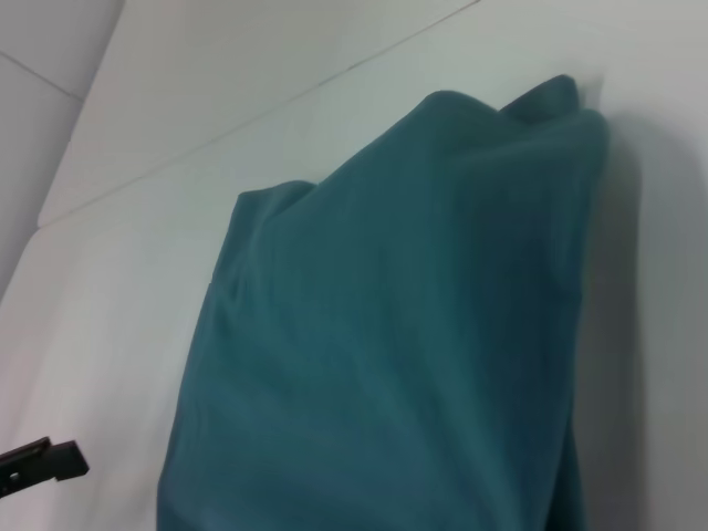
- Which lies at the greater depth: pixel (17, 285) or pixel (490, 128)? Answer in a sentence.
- I'd go with pixel (17, 285).
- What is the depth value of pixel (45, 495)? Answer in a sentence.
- It's roughly 538 mm from the lens.
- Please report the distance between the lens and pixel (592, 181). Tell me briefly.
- 277 mm from the camera.
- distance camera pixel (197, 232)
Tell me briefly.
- 545 mm from the camera.
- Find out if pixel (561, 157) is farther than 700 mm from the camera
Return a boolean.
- False
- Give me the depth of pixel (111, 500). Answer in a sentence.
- It's about 466 mm away.
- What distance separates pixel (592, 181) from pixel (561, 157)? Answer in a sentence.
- I'd say 16 mm.
